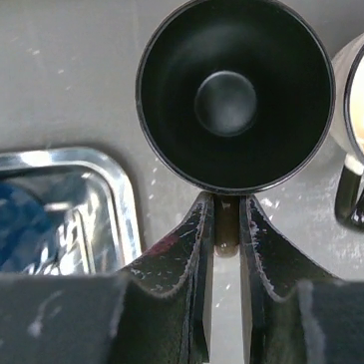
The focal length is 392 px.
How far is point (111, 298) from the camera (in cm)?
3.3
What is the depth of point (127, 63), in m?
0.27
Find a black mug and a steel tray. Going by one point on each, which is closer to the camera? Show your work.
Black mug: at (234, 89), depth ~ 16.2 cm
Steel tray: at (125, 193), depth ~ 27.0 cm
Compare the depths: 16.2 < 27.0
Closer to the camera: black mug
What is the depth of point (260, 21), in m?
0.13
